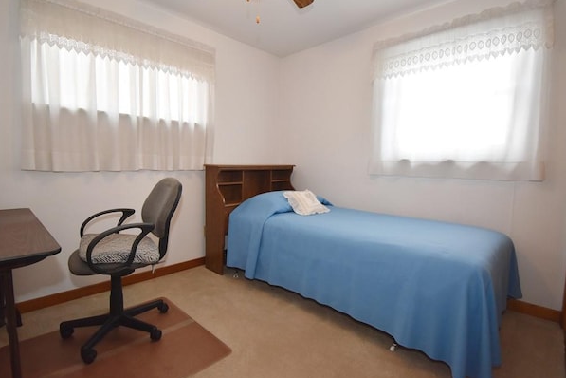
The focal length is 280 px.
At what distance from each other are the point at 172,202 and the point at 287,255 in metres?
1.06

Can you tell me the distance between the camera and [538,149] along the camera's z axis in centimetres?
210

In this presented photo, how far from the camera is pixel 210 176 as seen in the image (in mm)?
2982

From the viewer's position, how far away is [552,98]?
2.08 m

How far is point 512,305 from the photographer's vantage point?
7.72ft

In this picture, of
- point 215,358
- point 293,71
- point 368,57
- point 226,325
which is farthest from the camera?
point 293,71

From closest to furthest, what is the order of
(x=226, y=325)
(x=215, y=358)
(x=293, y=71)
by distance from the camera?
(x=215, y=358) → (x=226, y=325) → (x=293, y=71)

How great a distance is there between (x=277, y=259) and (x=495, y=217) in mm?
1844

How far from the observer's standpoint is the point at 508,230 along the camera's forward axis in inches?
90.4

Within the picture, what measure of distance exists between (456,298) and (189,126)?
2.66 metres

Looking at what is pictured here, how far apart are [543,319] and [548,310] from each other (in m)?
0.08

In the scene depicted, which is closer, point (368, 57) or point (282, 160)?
point (368, 57)

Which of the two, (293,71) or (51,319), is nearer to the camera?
(51,319)

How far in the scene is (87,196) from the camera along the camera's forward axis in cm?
236

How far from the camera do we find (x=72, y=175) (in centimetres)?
227

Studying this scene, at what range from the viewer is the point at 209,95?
3.03 m

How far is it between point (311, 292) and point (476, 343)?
41.8 inches

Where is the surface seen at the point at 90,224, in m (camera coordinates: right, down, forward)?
(-1.66, 0.31, 2.39)

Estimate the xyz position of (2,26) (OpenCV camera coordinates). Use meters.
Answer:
(-1.96, -1.14, 1.90)

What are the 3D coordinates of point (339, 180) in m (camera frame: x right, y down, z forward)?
(0.68, -0.10, 3.34)

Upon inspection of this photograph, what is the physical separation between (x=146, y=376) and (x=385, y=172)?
2.53 m

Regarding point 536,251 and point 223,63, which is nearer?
point 536,251

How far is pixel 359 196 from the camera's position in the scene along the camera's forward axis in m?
3.17
